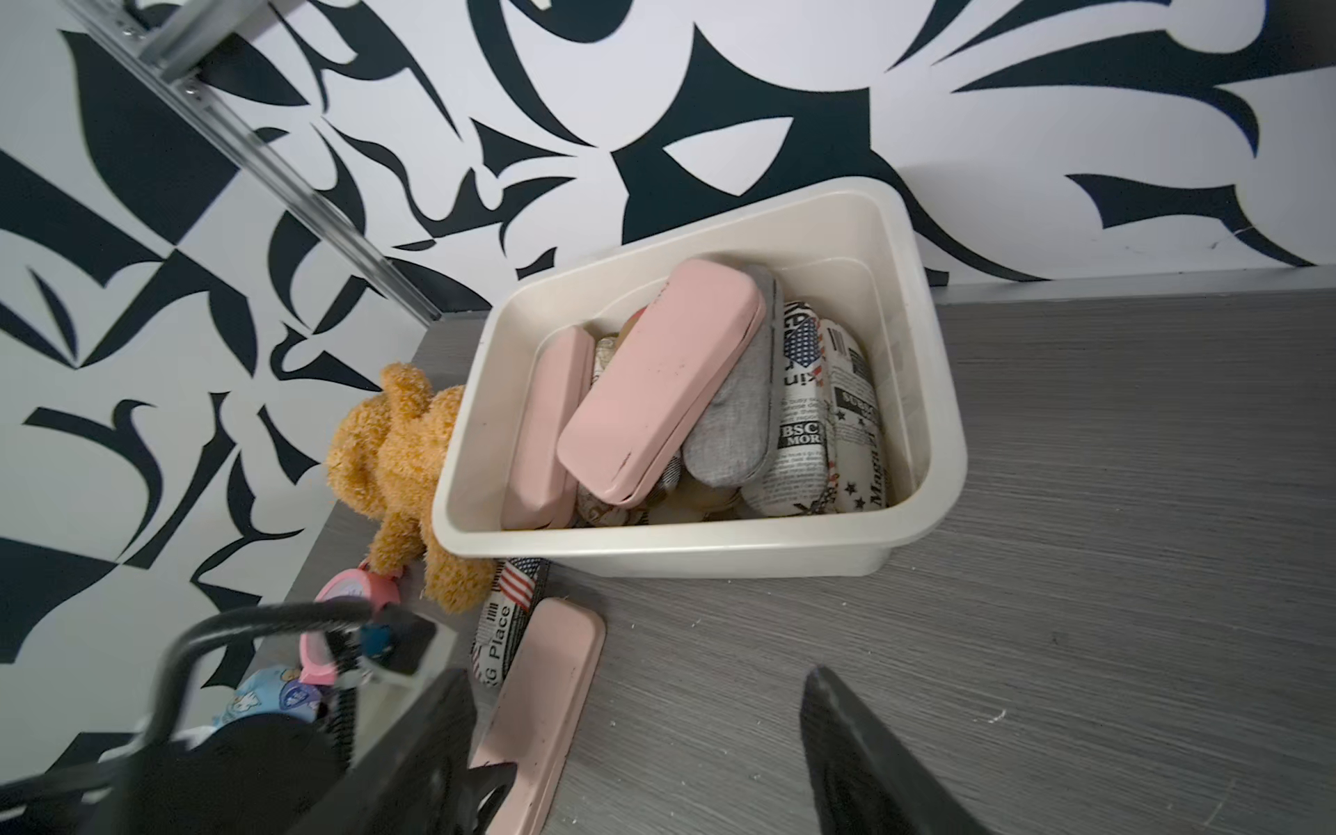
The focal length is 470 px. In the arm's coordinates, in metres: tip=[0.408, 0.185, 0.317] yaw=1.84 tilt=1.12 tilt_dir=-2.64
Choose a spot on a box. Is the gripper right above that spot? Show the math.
Box: at (832, 236)
Spot straight below the gripper: (837, 743)
Gap right in the picture ≈ 0.072 m
Gap up in the picture ≈ 0.278 m
Picture right, in the arm's axes = (cos(yaw), sin(yaw)) = (cos(1.84), sin(1.84)) = (-0.266, 0.964)
Picture up, in the arm's axes = (-sin(yaw), cos(yaw)) = (-0.964, -0.266)
Move = gap right × picture right + gap up × picture up = 0.072 × (-0.266, 0.964) + 0.278 × (-0.964, -0.266) = (-0.287, -0.005) m
Goal = tip + move = (0.408, 0.185) + (-0.287, -0.005) = (0.121, 0.180) m
Distance to move = √((-0.287)² + (-0.005)²) = 0.287 m
Lined up (within 0.02 m)? 0.287 ≥ 0.02, so no
